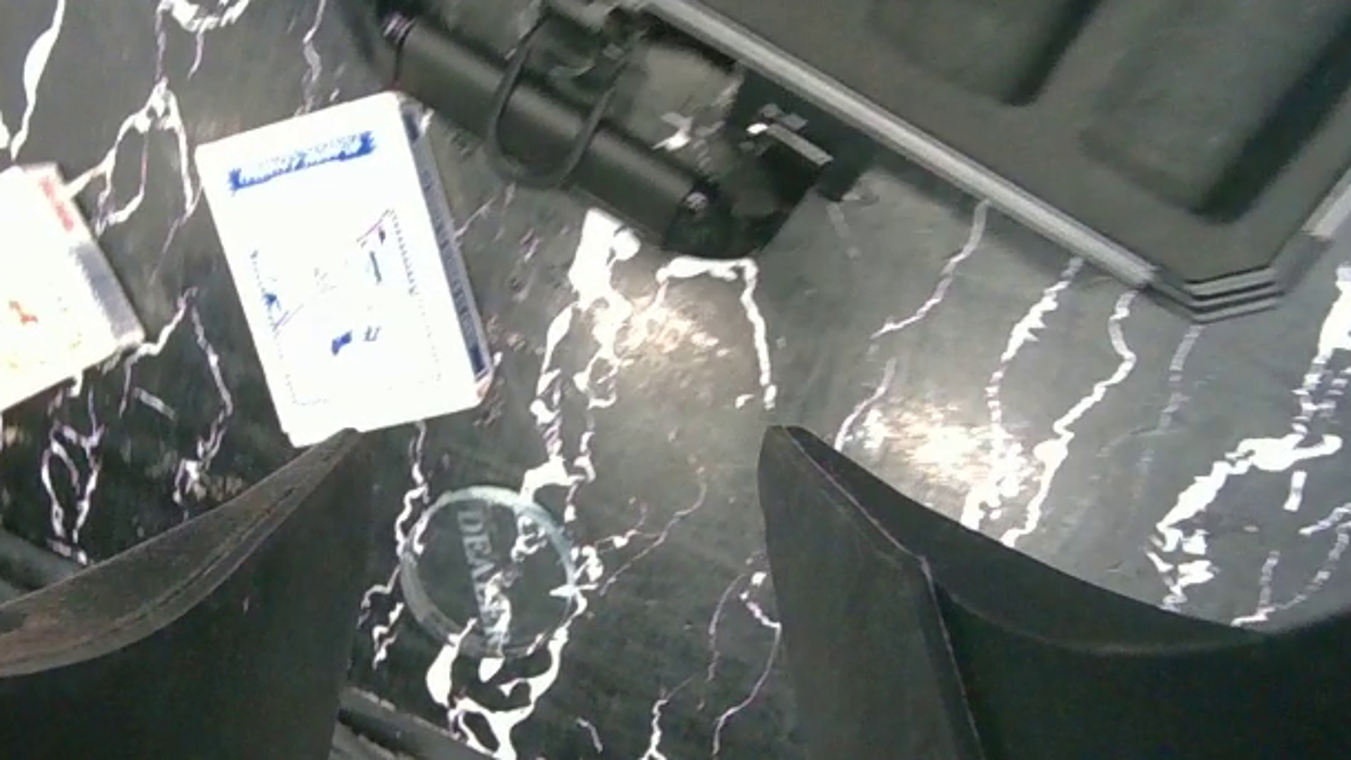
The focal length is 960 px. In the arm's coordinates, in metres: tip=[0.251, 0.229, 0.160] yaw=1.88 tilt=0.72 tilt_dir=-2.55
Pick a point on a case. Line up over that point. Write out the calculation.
Case: pixel (1161, 96)
Spot straight below the gripper: (661, 290)
Error right in the picture ≈ 0.120 m
Error up in the picture ≈ 0.054 m
Picture right, in the arm's axes = (cos(yaw), sin(yaw)) = (cos(1.88), sin(1.88)) = (-0.304, 0.953)
Picture up, in the arm's axes = (-sin(yaw), cos(yaw)) = (-0.953, -0.304)
Move = error right × picture right + error up × picture up = 0.120 × (-0.304, 0.953) + 0.054 × (-0.953, -0.304) = (-0.088, 0.098) m
Target = tip + move = (0.251, 0.229) + (-0.088, 0.098) = (0.163, 0.327) m
Length of the move = √((-0.088)² + 0.098²) = 0.132 m
Lined up to begin with (within 0.02 m)? 0.132 ≥ 0.02, so no
